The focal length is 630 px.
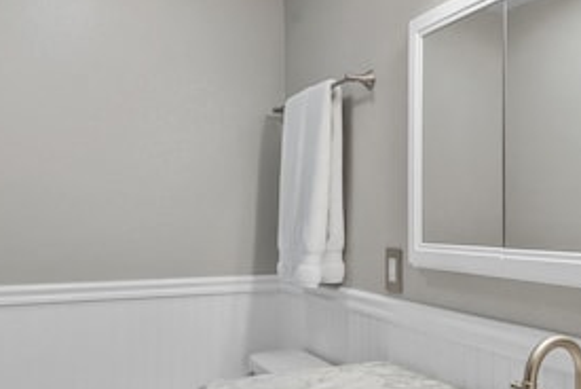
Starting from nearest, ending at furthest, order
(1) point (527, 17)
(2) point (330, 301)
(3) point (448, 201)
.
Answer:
1. (1) point (527, 17)
2. (3) point (448, 201)
3. (2) point (330, 301)

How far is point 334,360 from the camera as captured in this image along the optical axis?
210 cm

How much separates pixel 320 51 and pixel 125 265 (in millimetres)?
1058

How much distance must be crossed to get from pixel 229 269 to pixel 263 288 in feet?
0.53

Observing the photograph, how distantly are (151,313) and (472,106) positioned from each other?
57.5 inches

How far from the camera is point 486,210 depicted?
1.42 metres

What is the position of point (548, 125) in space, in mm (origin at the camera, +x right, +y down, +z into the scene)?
(531, -139, 1258)

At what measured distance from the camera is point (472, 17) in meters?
1.48

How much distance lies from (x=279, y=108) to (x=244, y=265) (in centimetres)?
64

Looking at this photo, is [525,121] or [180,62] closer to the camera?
[525,121]

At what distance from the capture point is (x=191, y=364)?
7.97 ft

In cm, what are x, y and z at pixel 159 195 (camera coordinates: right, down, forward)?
(-48, 1, 242)

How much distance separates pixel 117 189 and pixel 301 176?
2.32 ft

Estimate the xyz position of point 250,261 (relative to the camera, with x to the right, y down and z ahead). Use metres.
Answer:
(-0.15, 0.28, 2.55)

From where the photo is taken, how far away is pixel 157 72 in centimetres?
244

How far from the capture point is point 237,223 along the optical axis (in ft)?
8.31

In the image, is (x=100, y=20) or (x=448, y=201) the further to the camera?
(x=100, y=20)

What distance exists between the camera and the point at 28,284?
2224mm

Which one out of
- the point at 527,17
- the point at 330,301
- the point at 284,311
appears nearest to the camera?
the point at 527,17

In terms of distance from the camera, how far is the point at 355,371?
1.60 metres

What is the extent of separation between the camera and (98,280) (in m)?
2.32

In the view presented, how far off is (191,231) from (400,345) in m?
1.06

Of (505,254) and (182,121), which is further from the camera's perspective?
(182,121)
